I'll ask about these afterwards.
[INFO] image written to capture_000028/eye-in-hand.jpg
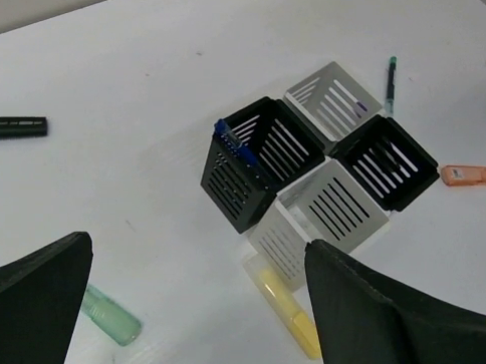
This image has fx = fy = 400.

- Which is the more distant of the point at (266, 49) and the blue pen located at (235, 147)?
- the point at (266, 49)
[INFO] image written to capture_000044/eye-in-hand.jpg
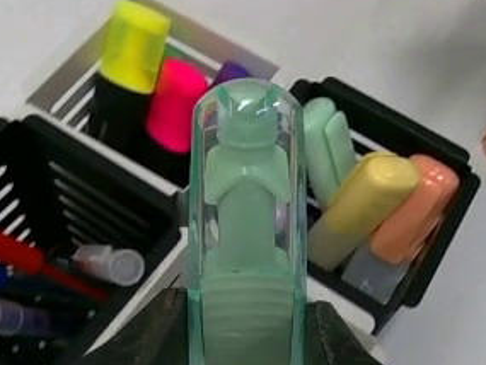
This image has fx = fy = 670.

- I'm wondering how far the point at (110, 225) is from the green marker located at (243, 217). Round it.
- 16 cm
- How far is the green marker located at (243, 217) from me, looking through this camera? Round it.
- 13 cm
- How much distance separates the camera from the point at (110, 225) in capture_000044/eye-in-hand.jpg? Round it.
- 28 cm
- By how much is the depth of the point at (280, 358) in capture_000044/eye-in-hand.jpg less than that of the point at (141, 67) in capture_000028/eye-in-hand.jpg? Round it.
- 37 cm
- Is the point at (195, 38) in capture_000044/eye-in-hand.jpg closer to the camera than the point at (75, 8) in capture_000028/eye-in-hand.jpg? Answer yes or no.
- yes
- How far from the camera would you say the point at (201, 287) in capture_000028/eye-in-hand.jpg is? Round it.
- 40 cm
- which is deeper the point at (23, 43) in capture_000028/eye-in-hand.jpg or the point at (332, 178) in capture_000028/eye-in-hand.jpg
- the point at (23, 43) in capture_000028/eye-in-hand.jpg
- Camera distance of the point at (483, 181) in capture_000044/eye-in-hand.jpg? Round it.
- 40 cm
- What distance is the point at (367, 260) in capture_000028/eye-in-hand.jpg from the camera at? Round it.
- 45 cm
